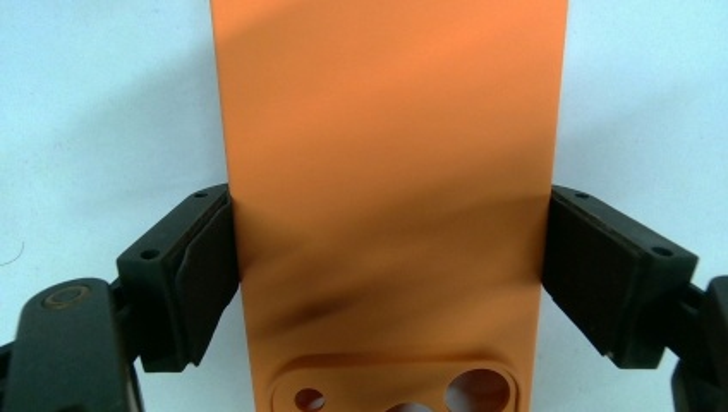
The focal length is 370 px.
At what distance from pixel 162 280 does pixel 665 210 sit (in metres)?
0.126

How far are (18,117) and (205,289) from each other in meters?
0.073

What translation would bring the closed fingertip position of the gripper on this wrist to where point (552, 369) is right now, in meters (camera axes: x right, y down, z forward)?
(0.049, 0.049, 0.004)

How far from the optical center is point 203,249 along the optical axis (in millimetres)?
73

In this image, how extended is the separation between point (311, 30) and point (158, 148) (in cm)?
5.4

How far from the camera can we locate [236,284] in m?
0.088

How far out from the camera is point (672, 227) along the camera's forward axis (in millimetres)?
105

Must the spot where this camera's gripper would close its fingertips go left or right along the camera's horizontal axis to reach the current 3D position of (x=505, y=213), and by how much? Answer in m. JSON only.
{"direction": "right", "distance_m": 0.022}

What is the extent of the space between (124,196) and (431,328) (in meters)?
0.088

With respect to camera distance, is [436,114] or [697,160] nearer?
[436,114]

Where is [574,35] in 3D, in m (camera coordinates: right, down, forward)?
(0.052, -0.043, 0.092)

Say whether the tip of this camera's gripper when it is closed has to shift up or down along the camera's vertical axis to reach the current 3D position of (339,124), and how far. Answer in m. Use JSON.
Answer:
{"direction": "up", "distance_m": 0.019}

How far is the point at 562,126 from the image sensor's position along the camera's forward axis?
0.321 feet

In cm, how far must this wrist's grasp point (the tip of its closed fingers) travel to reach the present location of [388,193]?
3.1

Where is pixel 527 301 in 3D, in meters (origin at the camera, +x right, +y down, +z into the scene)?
(0.039, 0.023, 0.089)

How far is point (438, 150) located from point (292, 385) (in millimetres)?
66

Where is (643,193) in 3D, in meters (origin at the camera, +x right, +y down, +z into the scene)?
(0.077, -0.004, 0.102)

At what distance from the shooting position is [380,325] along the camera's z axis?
0.089 m

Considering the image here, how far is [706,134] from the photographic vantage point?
99mm

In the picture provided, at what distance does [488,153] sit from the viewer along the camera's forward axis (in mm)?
80

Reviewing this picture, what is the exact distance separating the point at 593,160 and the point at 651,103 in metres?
0.020

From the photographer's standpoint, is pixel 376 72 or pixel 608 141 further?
pixel 608 141

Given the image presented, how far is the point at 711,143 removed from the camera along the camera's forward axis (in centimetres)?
9.9

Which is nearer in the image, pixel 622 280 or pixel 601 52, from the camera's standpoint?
pixel 622 280

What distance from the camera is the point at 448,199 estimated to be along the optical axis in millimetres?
82
